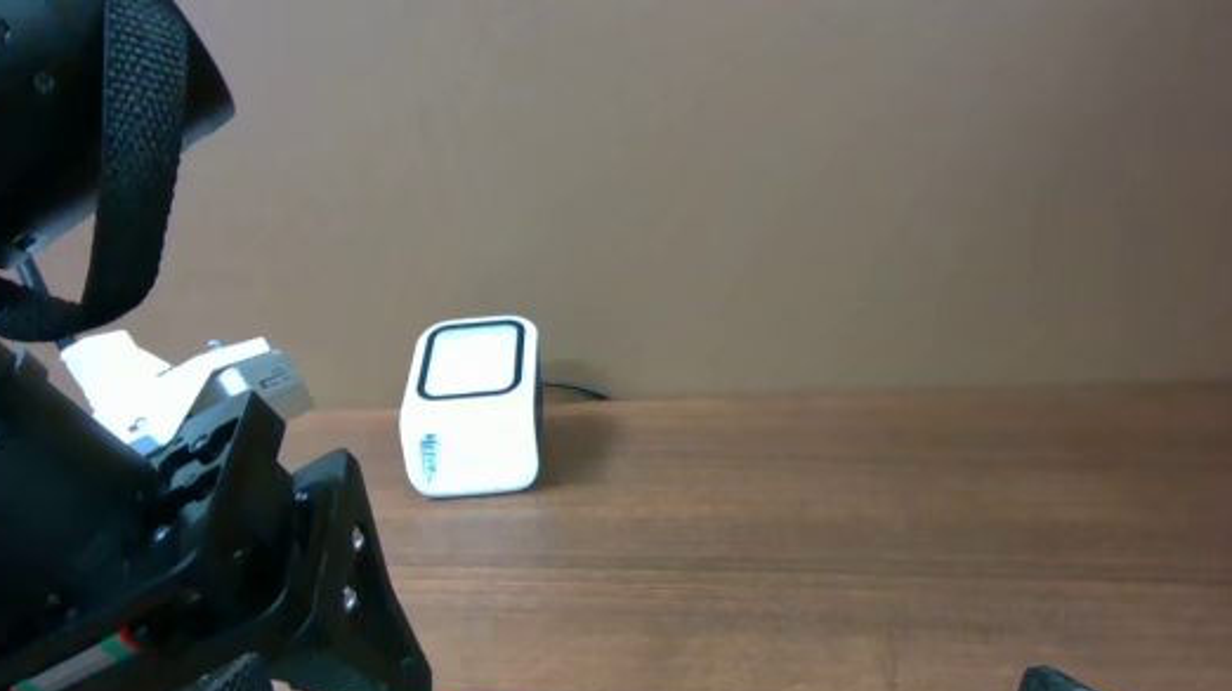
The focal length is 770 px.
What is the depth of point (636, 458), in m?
0.55
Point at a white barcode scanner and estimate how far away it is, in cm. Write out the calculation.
Pixel: (468, 420)
Endpoints: (402, 406), (539, 406)
Size in pixels = 539 - 402 = 137 px
Physical size ~ 9.2 cm
Depth = focal length * physical size / size in pixels = 770 * 9.2 / 137 = 51.7 cm
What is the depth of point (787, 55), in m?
0.52
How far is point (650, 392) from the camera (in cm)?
64.1
